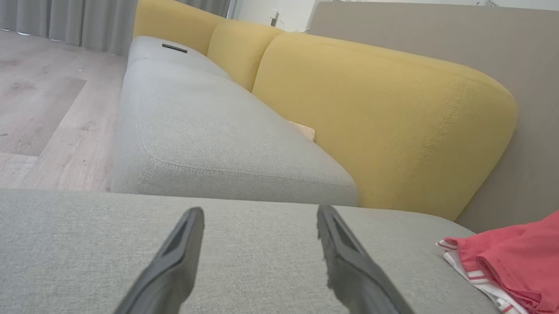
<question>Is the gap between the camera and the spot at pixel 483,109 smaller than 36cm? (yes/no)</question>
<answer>No</answer>
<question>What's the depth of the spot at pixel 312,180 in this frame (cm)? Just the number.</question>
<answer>66.0</answer>
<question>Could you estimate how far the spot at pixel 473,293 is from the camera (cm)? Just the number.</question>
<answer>34.5</answer>
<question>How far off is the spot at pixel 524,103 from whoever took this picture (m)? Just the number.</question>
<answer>0.801</answer>
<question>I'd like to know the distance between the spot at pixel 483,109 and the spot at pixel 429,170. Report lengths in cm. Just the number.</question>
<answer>17.8</answer>
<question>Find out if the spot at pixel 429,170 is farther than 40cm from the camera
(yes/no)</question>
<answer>Yes</answer>
